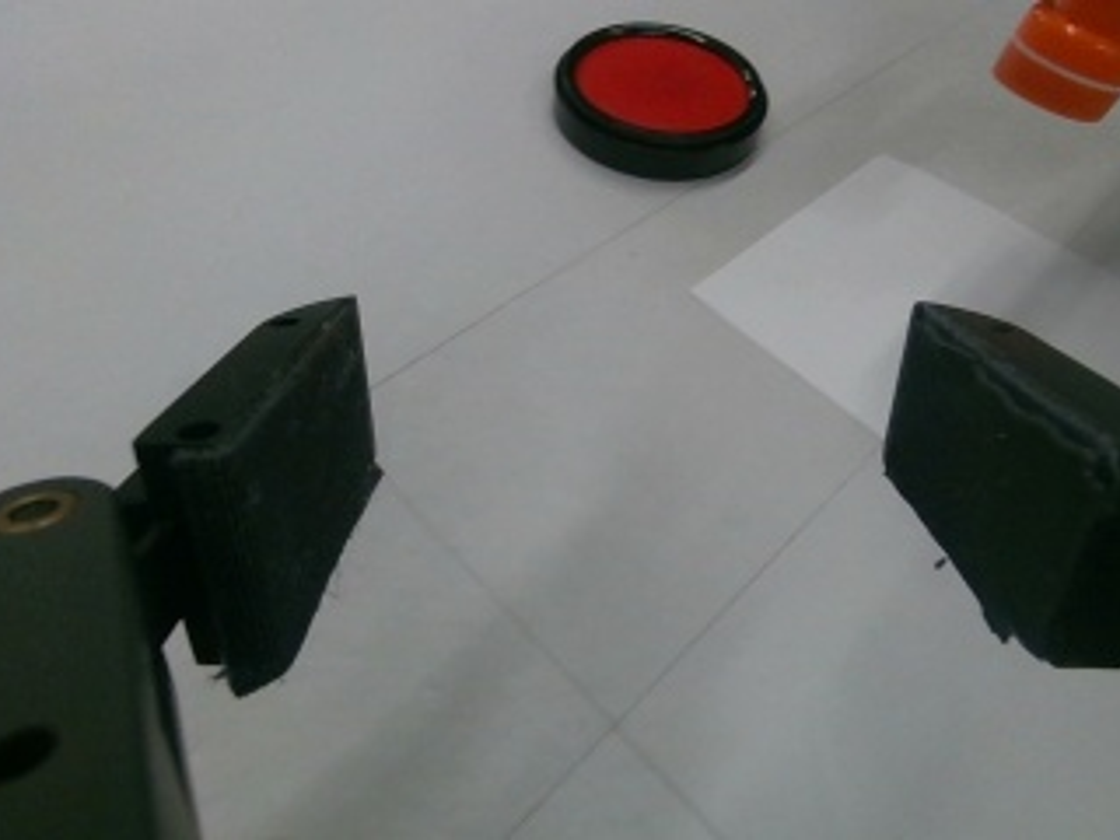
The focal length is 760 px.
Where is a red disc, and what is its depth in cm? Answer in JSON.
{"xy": [656, 78], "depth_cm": 24.3}
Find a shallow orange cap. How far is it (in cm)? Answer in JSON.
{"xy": [1072, 61], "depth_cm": 15.4}
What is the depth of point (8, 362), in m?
0.174
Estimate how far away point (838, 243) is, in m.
0.225
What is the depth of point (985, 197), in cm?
24.5
